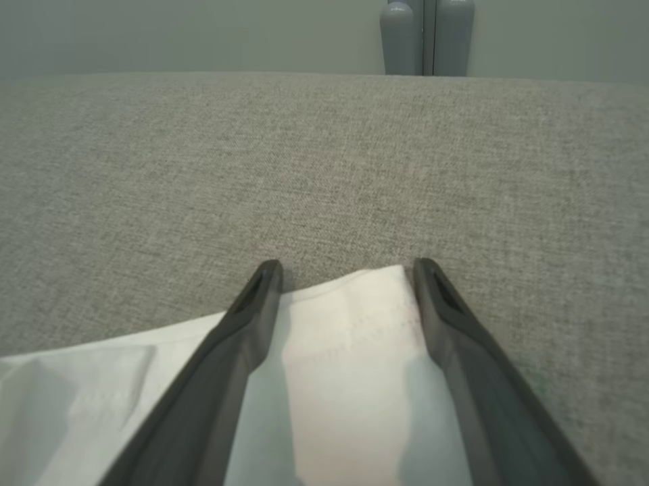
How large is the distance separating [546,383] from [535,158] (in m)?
0.07

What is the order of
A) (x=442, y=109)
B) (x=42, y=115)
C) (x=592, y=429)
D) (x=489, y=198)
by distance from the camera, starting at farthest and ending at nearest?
(x=42, y=115) > (x=442, y=109) > (x=489, y=198) > (x=592, y=429)

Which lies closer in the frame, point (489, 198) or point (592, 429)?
point (592, 429)

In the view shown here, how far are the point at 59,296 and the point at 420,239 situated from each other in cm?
11.9

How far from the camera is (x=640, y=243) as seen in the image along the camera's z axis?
0.08 metres

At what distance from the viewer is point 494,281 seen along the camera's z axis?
84 millimetres

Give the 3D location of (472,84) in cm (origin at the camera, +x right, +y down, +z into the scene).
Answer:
(5.9, -6.4, 13.0)

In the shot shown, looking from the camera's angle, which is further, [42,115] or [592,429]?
[42,115]

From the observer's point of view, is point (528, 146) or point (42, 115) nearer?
point (528, 146)

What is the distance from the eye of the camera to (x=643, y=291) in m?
0.07

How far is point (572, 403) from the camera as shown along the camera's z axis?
0.07 m

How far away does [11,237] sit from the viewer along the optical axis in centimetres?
13.3

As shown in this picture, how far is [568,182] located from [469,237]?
0.04 metres

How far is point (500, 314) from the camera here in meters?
0.08

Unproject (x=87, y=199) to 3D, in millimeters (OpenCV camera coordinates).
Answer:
(-95, -18, 135)

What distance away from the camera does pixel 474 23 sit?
0.34m

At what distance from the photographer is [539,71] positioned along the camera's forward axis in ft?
1.17

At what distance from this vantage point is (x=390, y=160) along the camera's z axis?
11.3 centimetres

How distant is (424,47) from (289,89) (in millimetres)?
306

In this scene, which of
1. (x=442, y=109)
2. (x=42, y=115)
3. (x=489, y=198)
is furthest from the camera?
(x=42, y=115)

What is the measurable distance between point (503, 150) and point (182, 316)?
0.11m

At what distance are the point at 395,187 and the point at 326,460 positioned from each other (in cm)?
7.8

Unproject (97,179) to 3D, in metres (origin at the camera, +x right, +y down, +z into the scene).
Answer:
(-0.096, -0.027, 0.141)
